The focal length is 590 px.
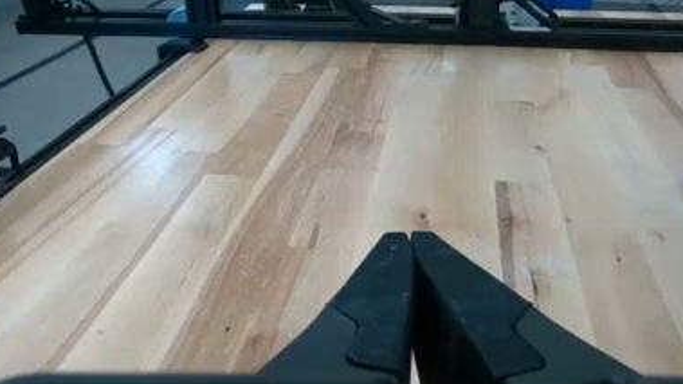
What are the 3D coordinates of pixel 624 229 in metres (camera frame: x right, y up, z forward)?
(0.186, -0.025, 0.379)

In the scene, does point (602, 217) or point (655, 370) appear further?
point (602, 217)

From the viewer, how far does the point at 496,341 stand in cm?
6.6

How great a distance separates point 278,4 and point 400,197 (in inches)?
20.65

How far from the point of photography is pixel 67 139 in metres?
0.521

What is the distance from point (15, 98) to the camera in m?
2.840

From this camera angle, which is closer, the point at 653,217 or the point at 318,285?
the point at 318,285

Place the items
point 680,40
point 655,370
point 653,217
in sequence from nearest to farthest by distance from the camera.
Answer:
1. point 655,370
2. point 653,217
3. point 680,40

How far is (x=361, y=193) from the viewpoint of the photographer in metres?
0.429

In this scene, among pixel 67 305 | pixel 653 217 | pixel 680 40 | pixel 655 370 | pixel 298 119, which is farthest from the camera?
pixel 680 40

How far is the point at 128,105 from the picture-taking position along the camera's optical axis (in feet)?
1.901

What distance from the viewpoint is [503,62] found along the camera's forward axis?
64.6 centimetres

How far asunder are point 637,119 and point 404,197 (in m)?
0.247

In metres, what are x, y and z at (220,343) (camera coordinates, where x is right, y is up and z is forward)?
(-0.063, -0.079, 0.312)

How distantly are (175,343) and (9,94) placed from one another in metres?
3.070

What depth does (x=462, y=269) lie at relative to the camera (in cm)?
8.8

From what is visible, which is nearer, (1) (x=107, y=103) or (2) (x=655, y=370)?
(2) (x=655, y=370)

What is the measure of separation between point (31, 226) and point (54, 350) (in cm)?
13.3

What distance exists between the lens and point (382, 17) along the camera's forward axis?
28.23 inches

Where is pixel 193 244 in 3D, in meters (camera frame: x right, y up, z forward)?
(-0.097, -0.034, 0.385)

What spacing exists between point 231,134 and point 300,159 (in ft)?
0.265

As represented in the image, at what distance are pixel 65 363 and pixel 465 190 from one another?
277mm

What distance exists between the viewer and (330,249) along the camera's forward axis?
1.225 ft
